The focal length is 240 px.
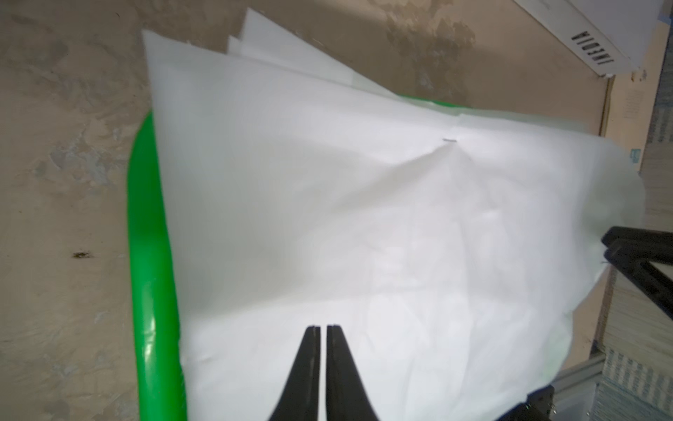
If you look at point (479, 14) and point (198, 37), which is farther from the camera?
point (479, 14)

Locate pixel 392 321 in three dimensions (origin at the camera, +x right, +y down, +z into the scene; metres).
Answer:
(0.039, 0.067, 0.146)

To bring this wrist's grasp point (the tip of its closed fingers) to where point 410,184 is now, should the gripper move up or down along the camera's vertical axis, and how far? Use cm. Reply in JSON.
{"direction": "up", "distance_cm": 6.3}

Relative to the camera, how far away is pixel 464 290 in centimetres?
16.4

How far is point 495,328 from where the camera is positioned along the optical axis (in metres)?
0.18

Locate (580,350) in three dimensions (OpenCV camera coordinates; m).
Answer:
(0.543, 0.293, 0.509)

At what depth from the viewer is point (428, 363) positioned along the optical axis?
16.4cm

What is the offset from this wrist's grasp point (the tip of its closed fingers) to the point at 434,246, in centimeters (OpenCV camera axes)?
(6.7, -2.6, 5.5)

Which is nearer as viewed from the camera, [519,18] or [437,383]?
[437,383]

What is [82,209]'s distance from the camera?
0.593 feet

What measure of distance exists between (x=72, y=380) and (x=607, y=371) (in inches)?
38.15

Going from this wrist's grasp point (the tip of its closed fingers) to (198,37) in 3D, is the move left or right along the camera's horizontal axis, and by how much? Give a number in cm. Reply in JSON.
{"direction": "left", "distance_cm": 10.5}

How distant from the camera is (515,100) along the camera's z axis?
32.4cm

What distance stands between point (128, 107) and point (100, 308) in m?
0.16

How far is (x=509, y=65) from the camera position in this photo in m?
0.31

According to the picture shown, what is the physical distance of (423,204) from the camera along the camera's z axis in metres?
0.15

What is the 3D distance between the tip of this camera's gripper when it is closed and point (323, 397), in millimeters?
37

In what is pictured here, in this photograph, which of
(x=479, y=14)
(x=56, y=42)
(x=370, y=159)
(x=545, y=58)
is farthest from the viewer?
(x=545, y=58)

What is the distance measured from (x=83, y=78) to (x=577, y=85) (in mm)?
610

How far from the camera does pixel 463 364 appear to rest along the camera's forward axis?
177 millimetres

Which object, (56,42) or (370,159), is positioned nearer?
(370,159)

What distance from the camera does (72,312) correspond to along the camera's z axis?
189 mm

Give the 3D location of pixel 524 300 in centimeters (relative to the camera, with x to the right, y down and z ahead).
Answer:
(15.9, 7.3, 19.1)

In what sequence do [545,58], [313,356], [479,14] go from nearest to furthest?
1. [313,356]
2. [479,14]
3. [545,58]

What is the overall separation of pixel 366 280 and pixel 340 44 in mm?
208

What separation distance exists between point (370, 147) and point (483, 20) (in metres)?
0.29

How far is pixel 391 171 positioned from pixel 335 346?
0.09 m
